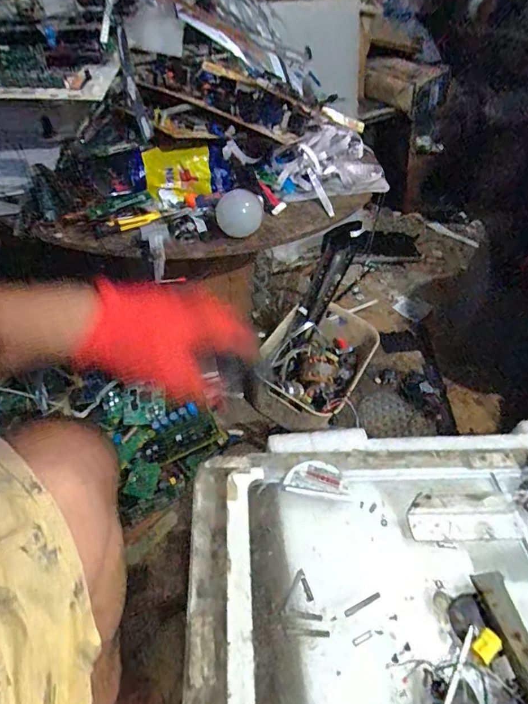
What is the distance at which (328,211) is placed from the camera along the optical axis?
2.289 feet

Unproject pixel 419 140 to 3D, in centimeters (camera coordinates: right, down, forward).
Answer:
(59.0, -80.8, 164.2)

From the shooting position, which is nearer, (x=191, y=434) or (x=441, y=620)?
(x=441, y=620)

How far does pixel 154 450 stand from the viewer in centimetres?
89.2

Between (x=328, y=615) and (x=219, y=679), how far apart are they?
0.392 feet

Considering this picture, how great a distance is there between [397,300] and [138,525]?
919mm

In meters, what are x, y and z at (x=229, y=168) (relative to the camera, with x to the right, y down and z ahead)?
(-0.054, -0.291, 0.679)

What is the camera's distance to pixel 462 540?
0.53 meters

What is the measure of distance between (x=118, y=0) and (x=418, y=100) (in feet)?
4.05

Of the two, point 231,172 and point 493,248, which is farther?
point 493,248

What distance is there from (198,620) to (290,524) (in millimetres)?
135

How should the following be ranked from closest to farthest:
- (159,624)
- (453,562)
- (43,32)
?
(453,562)
(43,32)
(159,624)

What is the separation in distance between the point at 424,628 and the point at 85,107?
77.4 cm

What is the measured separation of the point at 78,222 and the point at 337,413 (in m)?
0.56

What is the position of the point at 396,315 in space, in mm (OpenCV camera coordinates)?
(383, -108, 1282)

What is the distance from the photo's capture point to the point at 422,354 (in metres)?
1.16

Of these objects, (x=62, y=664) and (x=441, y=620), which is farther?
(x=441, y=620)

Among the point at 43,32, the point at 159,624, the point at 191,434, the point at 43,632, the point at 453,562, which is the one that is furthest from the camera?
the point at 191,434

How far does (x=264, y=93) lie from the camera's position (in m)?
0.64

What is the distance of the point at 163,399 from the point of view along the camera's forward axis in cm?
92.0

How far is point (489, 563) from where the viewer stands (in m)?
0.51

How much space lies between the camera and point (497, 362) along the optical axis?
105.4cm

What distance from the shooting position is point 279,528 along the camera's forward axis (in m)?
0.52
